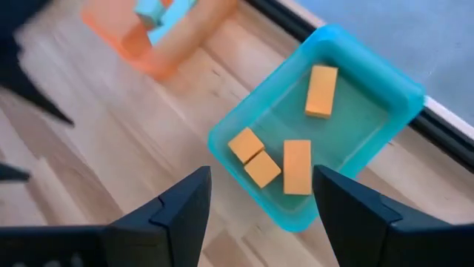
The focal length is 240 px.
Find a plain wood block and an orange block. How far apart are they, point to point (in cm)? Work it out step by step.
Plain wood block: at (262, 169), depth ≈ 26.5 cm
Orange block: at (297, 147), depth ≈ 27.8 cm
Offset across the image ≈ 4.7 cm
Depth offset = 27.8 - 26.5 = 1.3 cm
Distance = √(offset across the image² + depth offset²) = √(4.7² + 1.3²) = 4.9 cm
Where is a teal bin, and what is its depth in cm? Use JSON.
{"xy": [379, 97], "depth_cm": 27.7}
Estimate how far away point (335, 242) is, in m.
0.09
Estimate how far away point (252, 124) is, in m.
0.30
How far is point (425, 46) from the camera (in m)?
1.27
